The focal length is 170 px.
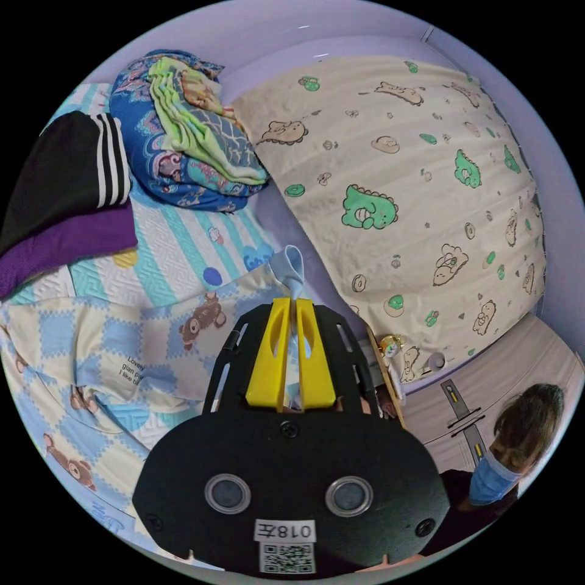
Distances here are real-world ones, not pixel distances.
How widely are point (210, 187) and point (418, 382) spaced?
1.950m

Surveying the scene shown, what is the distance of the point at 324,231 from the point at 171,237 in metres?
0.662

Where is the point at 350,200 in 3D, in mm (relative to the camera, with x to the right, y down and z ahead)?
(266, -464, 715)

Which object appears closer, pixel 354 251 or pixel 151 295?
pixel 151 295

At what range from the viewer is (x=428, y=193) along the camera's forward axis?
0.635 metres

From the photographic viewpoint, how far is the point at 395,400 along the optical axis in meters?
0.726

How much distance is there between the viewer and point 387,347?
0.904m

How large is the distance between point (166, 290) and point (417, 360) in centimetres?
152.9

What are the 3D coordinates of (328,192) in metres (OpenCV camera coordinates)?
(0.156, -0.482, 0.695)

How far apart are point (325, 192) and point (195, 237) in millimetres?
584

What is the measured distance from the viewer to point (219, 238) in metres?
0.660

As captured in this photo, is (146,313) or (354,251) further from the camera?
(354,251)

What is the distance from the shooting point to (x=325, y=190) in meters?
0.689

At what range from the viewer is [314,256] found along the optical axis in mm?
965

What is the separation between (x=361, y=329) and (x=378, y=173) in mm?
910

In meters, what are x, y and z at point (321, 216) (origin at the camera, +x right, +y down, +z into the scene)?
(0.131, -0.391, 0.762)

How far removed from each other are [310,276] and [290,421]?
1.016 metres

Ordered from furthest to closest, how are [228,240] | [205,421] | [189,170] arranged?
[228,240]
[189,170]
[205,421]

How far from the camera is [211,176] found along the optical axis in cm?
46.7

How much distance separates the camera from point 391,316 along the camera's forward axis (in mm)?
984

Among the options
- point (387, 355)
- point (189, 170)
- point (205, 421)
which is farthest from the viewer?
point (387, 355)

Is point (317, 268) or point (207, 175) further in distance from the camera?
point (317, 268)

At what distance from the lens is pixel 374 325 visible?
1.004 metres
